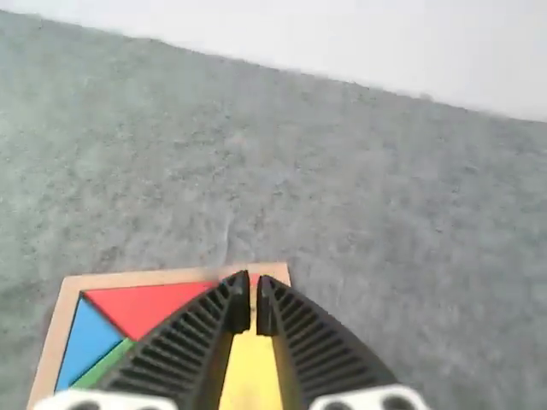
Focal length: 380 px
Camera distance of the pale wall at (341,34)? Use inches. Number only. 13.8
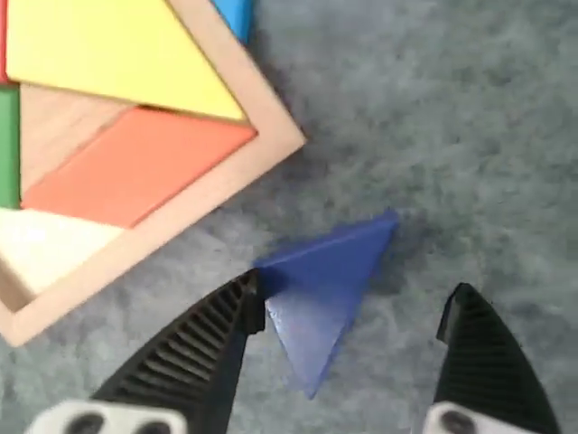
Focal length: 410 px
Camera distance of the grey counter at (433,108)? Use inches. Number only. 4.4
